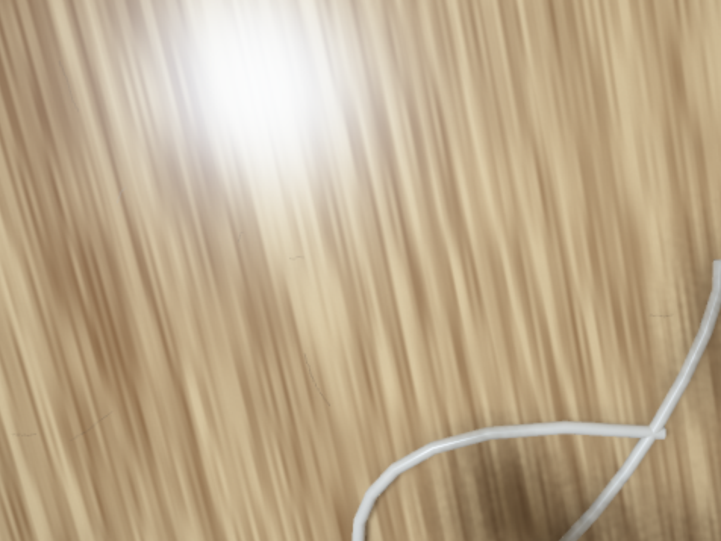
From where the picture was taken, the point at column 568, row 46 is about 21.3 cm away.
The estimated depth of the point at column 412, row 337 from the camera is 23.0 cm.
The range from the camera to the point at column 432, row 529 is 23.8 cm.
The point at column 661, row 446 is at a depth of 22.4 cm.
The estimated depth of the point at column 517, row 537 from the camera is 23.4 cm.
